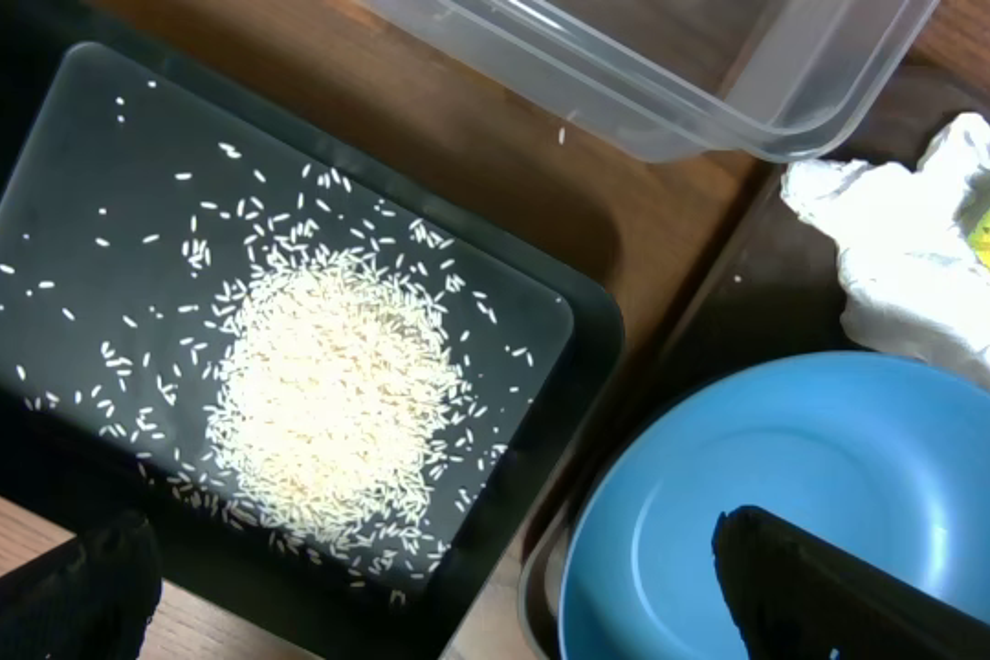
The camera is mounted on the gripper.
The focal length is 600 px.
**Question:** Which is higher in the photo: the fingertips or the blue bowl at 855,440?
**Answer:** the blue bowl at 855,440

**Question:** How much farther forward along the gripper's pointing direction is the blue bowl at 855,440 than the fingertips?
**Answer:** 14.0 centimeters

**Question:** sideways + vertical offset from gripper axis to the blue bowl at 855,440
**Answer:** 18.5 centimeters right / 8.4 centimeters down

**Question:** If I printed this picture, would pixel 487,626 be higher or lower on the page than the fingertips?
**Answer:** lower

